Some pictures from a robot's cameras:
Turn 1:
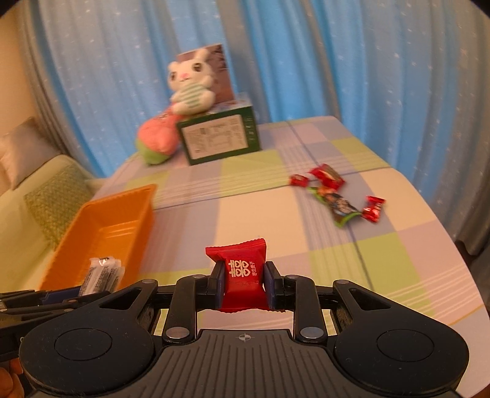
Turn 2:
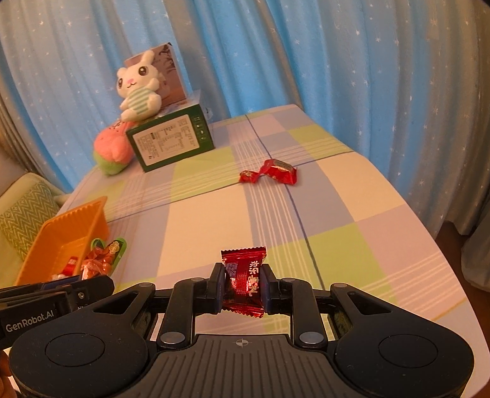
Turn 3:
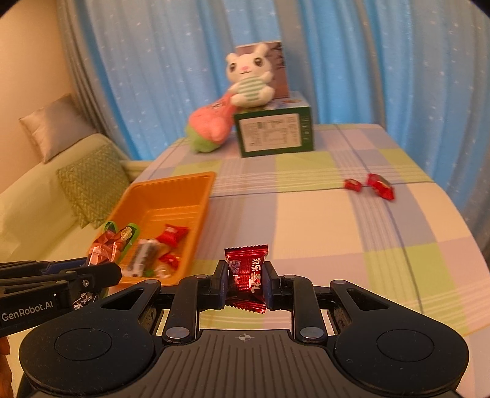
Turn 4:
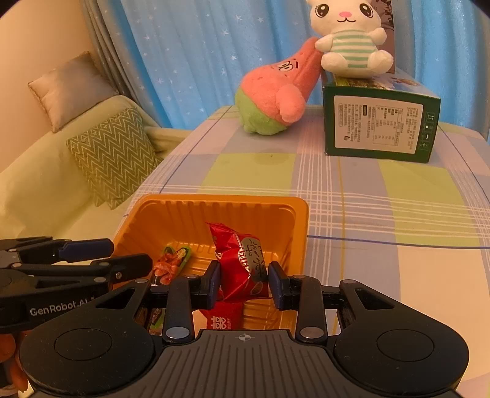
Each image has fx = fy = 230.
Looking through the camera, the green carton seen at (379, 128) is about twelve inches away.
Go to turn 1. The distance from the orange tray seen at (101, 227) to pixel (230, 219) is thirteen inches.
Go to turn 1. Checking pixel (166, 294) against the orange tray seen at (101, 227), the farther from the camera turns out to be the orange tray seen at (101, 227).
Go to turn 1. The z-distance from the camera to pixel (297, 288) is three inches.
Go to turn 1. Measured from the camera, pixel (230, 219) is sixteen inches away.
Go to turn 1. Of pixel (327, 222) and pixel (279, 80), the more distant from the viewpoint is pixel (279, 80).
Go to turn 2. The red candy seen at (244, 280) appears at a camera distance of five inches.
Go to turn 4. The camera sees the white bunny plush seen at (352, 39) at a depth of ten inches.
